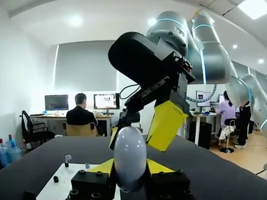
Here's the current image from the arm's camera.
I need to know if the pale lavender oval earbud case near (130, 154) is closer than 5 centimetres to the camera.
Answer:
No
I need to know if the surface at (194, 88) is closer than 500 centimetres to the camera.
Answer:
Yes
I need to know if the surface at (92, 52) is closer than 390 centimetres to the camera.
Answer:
Yes
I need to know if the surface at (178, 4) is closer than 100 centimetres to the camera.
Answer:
No
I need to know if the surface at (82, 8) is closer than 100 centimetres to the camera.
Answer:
No
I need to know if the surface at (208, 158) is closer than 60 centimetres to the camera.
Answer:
Yes
